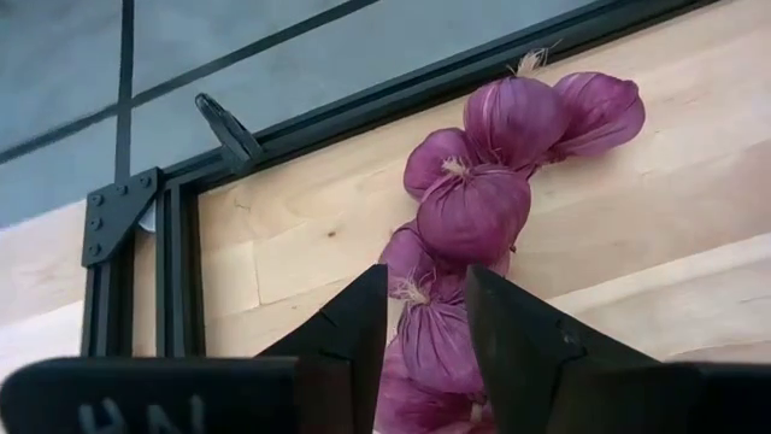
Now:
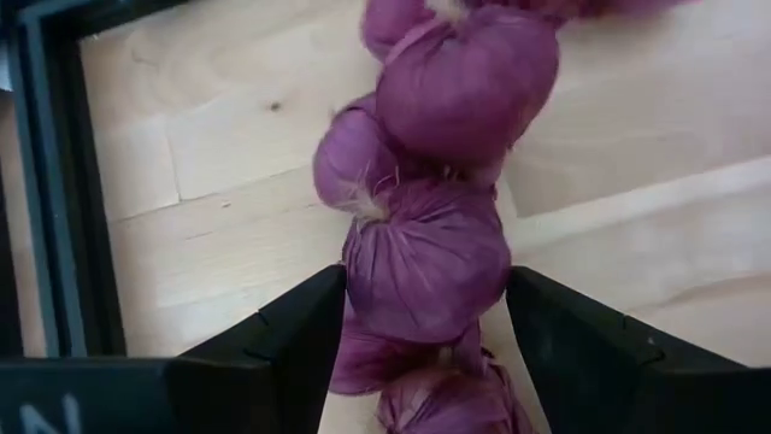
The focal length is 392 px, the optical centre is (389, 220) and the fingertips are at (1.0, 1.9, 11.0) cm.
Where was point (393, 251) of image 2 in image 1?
[431, 324]
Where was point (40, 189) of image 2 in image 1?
[165, 295]
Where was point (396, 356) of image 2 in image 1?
[438, 409]
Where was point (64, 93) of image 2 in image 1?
[187, 231]
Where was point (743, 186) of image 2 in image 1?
[684, 275]
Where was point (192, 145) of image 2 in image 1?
[270, 263]
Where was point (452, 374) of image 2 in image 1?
[479, 425]
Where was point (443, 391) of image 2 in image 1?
out of view
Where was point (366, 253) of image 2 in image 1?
[414, 326]
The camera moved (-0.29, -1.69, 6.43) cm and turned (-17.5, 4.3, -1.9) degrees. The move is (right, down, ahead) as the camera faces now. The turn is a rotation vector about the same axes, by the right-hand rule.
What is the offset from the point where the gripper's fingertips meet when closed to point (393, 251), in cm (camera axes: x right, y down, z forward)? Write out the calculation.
Match in image 1: (431, 324)
Lens distortion: small
Without the rotation = (431, 324) rotated by (17.5, -4.3, 1.9) degrees = (399, 202)
Disparity in y = 202 - 251 = -49 px
Pixels from centre = 202 - 220 = -18 px
Depth = (focal length * move down - pixels from centre * move ahead) / disparity = (392 * (-1.69) - (-18) * 6.43) / (-49) = (-662.48 - (-115.74)) / (-49) = -546.74 / (-49) = 11.2 cm
Right of the camera = (x - centre x) * depth / focal length = (393 - 389) * 11.2 / 392 = 0.1 cm
Down from the camera = (y - centre y) * depth / focal length = (251 - 220) * 11.2 / 392 = 0.9 cm
Offset = (right, down, depth) - fingertips = (0.1, 0.9, 11.2) - (1.0, 1.9, 11.0) = (-0.9, -1.0, 0.2) cm
Would the fingertips close on that exact spot? yes
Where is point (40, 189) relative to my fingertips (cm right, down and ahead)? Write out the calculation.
Match in image 1: (165, 295)
Lens distortion: small
Without the rotation = (165, 295) rotated by (17.5, -4.3, 1.9) degrees = (126, 167)
Disparity in x = 126 - 40 = 86 px
Pixels from centre = 126 - 389 = -263 px
Depth = (focal length * move right - pixels from centre * move ahead) / disparity = (392 * (-0.29) - (-263) * 6.43) / 86 = (-113.68 - (-1691.09)) / 86 = 1577.41 / 86 = 18.3 cm
Right of the camera: about -16.5 cm
Down from the camera: about -1.5 cm
Offset = (right, down, depth) - fingertips = (-16.5, -1.5, 18.3) - (1.0, 1.9, 11.0) = (-17.5, -3.4, 7.3) cm
Would the fingertips close on that exact spot? no
